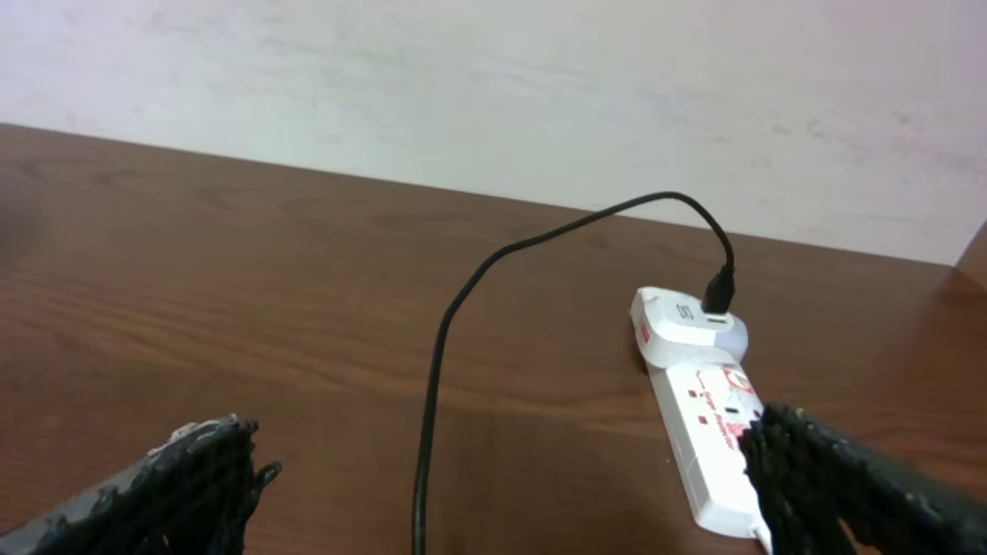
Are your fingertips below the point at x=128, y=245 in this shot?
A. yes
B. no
A
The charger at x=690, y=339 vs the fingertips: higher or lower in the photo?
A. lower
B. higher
B
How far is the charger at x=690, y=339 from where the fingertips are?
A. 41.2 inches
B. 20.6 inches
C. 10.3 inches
C
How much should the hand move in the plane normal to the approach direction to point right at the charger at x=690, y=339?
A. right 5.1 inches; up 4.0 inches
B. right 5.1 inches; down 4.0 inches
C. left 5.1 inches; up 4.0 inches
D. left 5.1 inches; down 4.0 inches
B
